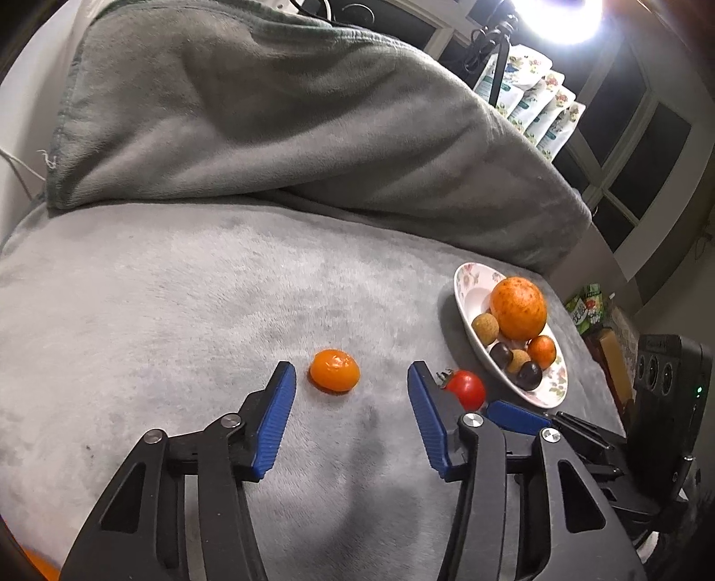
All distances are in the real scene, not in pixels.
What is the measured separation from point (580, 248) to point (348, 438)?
0.683 meters

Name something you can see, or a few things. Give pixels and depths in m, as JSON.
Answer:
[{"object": "small mandarin", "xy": [334, 370], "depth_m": 0.147}, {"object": "grey blanket", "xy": [179, 290], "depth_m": 0.150}]

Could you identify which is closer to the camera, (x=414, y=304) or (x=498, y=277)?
(x=414, y=304)

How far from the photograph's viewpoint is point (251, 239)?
0.206 metres

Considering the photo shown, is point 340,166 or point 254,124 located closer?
point 254,124

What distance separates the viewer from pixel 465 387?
0.169m

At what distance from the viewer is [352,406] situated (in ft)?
0.504

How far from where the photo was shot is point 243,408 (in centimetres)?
8.6

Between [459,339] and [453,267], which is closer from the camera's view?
[459,339]

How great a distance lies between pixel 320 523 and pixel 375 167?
0.922ft

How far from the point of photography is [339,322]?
7.56 inches

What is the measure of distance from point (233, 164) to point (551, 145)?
0.656m

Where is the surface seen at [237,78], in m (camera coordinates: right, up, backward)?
(-0.090, 0.172, -0.151)

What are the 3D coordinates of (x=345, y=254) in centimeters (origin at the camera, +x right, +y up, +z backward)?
(-0.6, 3.8, -24.6)

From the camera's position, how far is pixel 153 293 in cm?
13.9

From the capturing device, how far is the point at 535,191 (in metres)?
0.320

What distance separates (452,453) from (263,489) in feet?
0.296

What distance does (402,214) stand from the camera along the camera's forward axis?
313 mm
